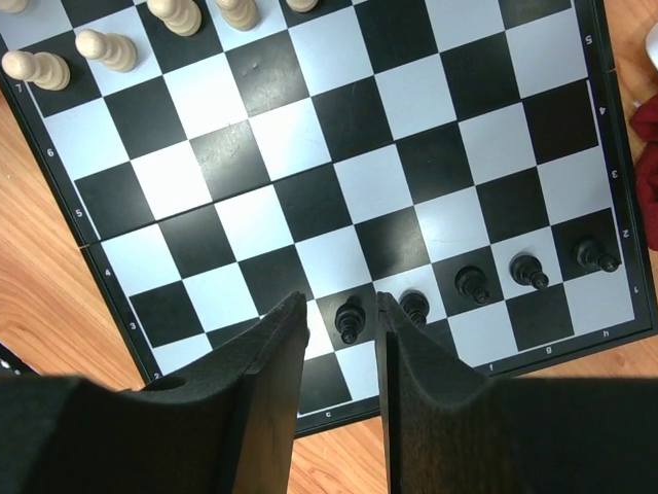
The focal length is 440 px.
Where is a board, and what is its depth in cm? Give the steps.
Position in the image: (265, 134)
Edge pixels: (67, 217), (637, 217)
Size in the image = 637 − 67 = 570 px
True size ≈ 28.9 cm
Depth = focal length × true size ÷ size in the image = 440 × 28.9 ÷ 570 = 22.3 cm
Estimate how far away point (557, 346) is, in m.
0.239
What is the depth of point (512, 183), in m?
0.218
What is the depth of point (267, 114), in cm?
21.1
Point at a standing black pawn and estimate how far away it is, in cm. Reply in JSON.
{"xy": [350, 319], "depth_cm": 22.6}
